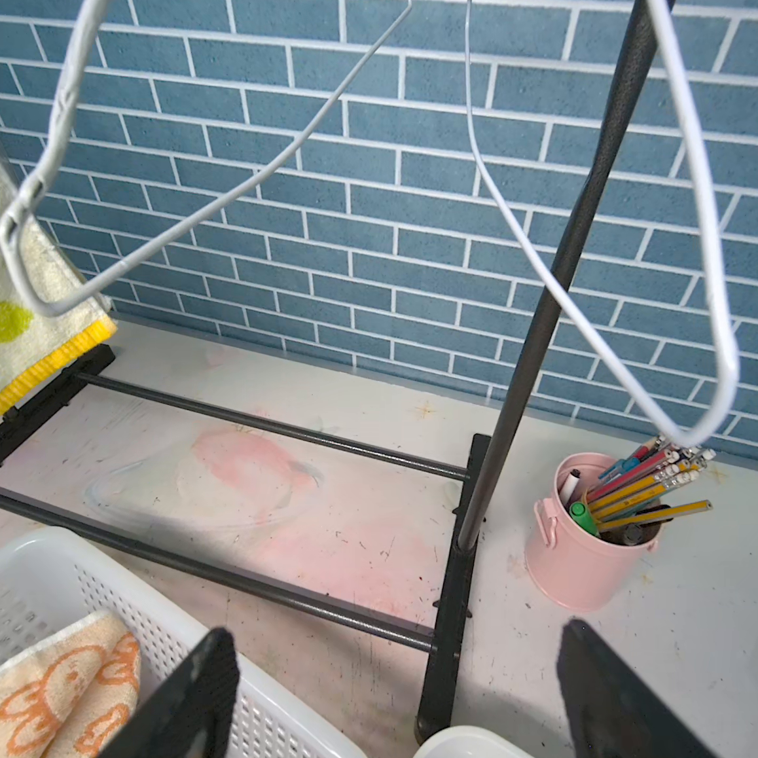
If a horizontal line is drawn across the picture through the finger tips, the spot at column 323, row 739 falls below it.
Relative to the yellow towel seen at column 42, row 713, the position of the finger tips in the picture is higher.
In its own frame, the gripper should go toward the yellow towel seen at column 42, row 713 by 8.9 inches to the left and 8.4 inches down.
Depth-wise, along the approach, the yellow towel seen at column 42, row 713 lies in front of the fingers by 4.0 inches.
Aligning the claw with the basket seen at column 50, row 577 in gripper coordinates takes 11.2 inches to the left and 8.2 inches down.
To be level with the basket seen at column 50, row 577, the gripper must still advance 7.8 inches.
